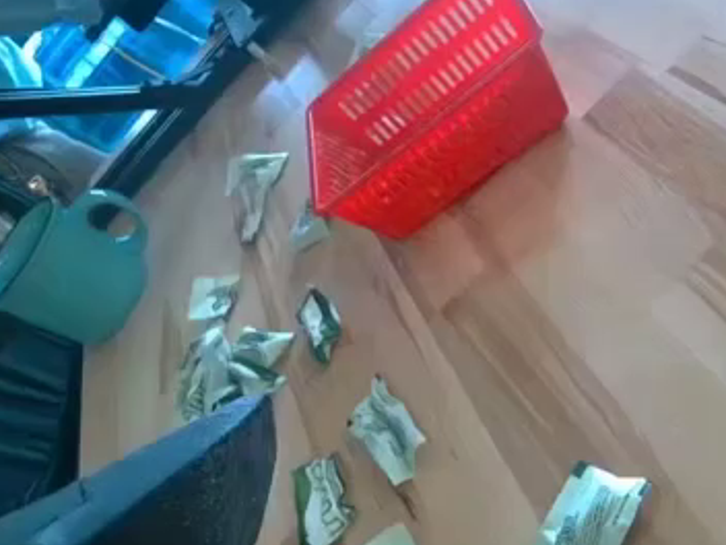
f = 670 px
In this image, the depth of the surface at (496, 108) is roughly 33.5 centimetres.
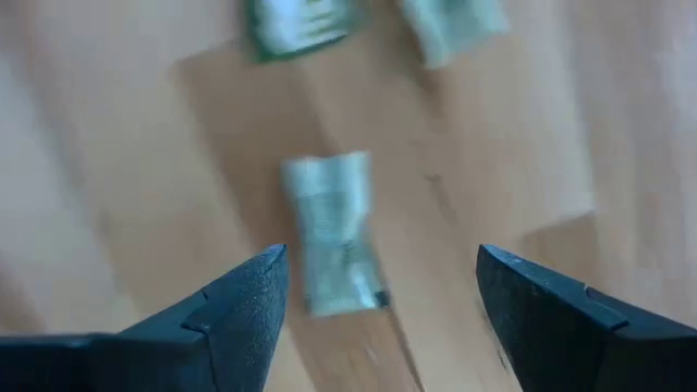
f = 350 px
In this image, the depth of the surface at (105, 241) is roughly 13.1 centimetres.
